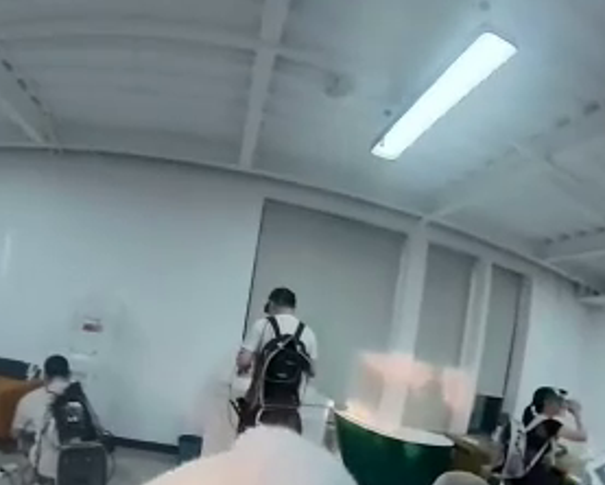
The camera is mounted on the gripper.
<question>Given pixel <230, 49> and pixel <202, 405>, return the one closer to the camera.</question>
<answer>pixel <230, 49></answer>
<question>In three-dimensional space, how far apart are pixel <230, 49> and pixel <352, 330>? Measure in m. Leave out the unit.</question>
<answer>2.70</answer>
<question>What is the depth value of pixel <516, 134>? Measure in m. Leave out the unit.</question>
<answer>2.30</answer>
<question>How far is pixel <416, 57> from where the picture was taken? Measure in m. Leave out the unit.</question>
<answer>1.94</answer>
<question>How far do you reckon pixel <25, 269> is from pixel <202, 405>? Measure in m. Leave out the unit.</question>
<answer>2.23</answer>
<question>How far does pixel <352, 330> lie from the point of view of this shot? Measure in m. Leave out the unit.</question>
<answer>3.38</answer>
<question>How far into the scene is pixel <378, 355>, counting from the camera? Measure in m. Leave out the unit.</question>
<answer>3.39</answer>
